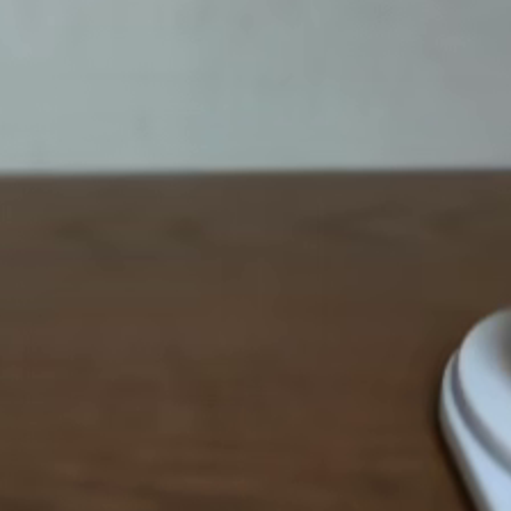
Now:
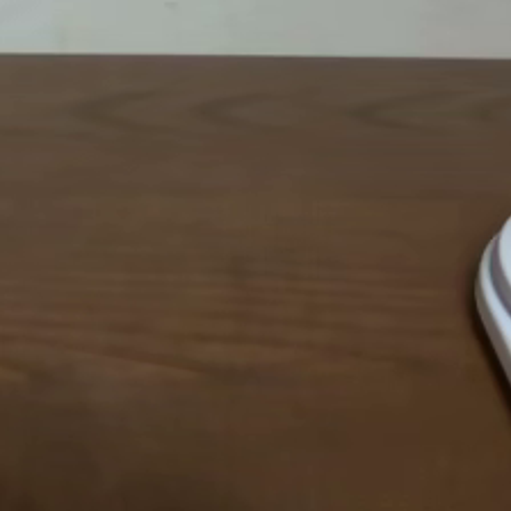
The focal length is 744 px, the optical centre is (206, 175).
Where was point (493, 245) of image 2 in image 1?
[454, 360]
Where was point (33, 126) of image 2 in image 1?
[6, 251]
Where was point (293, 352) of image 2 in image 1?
[266, 478]
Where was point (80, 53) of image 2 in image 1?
[52, 175]
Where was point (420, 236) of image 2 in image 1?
[386, 352]
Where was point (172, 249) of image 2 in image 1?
[144, 374]
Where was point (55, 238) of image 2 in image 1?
[29, 366]
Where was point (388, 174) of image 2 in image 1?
[353, 290]
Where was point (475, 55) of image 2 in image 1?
[431, 168]
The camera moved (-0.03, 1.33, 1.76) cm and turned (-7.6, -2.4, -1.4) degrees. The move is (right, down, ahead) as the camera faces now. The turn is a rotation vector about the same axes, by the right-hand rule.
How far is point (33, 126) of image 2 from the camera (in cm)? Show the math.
Same point in image 1: (6, 251)
Lens distortion: small
With the camera's turn undone = (6, 251) rotated by (7.6, 2.4, 1.4) degrees = (39, 147)
Parallax in y = 147 − 126 = 21 px
Pixels from centre = 147 − 175 = -28 px
Depth = (focal length × move down − pixels from centre × move ahead) ÷ parallax = (744 × 1.33 − (-28) × 1.76) ÷ 21 = (989.52 − (-49.28)) ÷ 21 = 1038.8 ÷ 21 = 49.5 cm
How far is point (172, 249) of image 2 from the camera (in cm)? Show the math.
Same point in image 1: (144, 374)
Lens distortion: small
With the camera's turn undone = (144, 374) rotated by (7.6, 2.4, 1.4) degrees = (173, 270)
Parallax in y = 270 − 249 = 21 px
Pixels from centre = 270 − 175 = 95 px
Depth = (focal length × move down − pixels from centre × move ahead) ÷ parallax = (744 × 1.33 − 95 × 1.76) ÷ 21 = (989.52 − 167.2) ÷ 21 = 822.32 ÷ 21 = 39.2 cm
